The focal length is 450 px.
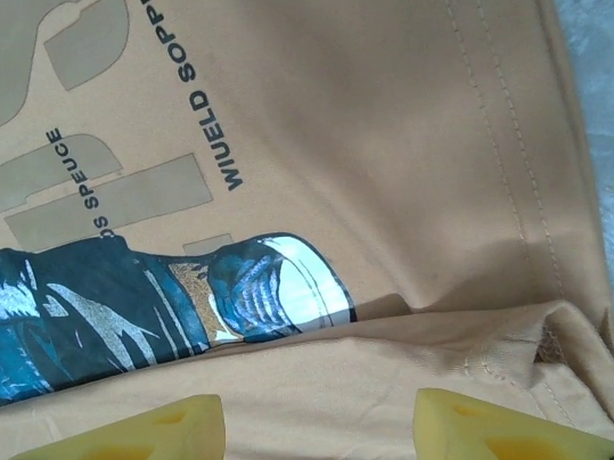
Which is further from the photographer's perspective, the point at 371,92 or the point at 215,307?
the point at 215,307

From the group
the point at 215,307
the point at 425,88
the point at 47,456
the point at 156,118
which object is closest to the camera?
the point at 47,456

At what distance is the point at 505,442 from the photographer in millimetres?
70

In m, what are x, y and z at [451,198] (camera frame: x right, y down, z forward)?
(0.041, -0.009, 0.125)

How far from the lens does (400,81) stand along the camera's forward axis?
0.384ft

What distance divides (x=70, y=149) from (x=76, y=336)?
9.0 cm

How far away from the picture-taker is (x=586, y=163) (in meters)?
0.111

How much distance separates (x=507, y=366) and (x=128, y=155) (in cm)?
13.6

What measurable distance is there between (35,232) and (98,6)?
96 mm

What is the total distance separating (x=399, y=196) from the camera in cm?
12.9

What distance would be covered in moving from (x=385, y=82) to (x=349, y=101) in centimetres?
1.1

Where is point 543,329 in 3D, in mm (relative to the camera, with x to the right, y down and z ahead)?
(68, 29, 125)

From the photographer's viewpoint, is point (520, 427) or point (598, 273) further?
point (598, 273)

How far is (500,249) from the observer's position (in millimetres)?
127

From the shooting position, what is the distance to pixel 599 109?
0.106 meters

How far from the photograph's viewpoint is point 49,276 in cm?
19.0

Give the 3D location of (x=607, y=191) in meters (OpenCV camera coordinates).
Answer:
(0.077, -0.010, 0.113)

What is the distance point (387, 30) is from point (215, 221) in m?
0.081

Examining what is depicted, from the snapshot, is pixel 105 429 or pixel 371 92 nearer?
pixel 105 429

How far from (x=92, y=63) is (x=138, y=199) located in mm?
46

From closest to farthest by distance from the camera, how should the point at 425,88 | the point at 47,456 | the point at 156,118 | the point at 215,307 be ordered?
the point at 47,456, the point at 425,88, the point at 156,118, the point at 215,307

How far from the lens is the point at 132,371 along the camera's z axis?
0.197 metres

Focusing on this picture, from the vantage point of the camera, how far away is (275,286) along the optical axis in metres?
0.156
